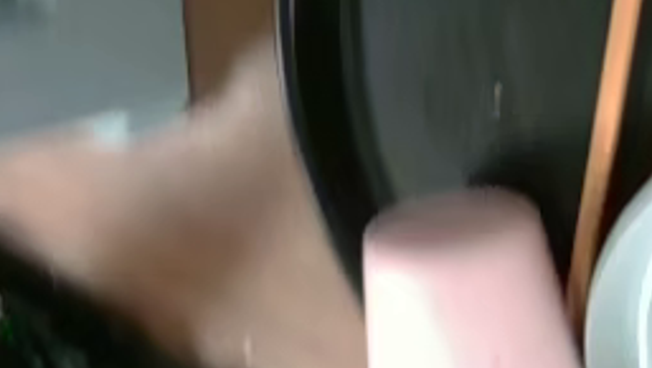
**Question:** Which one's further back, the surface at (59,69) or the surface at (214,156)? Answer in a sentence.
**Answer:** Between the surface at (59,69) and the surface at (214,156), the more distant from the lens is the surface at (214,156).

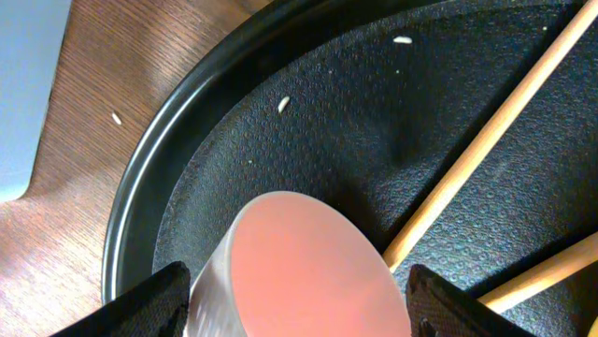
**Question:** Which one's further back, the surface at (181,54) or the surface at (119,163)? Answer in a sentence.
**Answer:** Between the surface at (181,54) and the surface at (119,163), the more distant from the lens is the surface at (119,163).

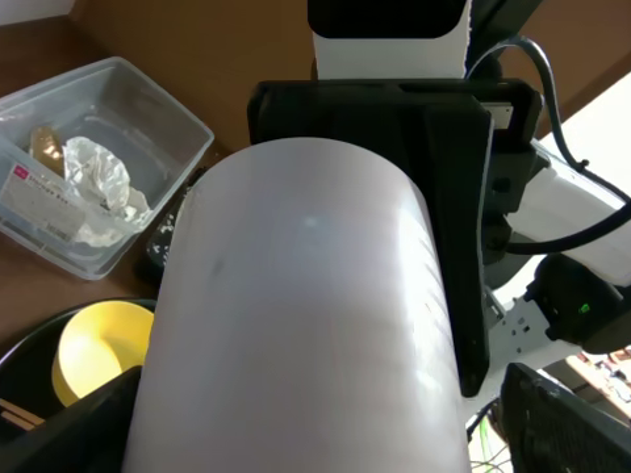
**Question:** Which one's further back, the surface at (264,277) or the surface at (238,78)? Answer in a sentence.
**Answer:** Between the surface at (264,277) and the surface at (238,78), the more distant from the lens is the surface at (238,78).

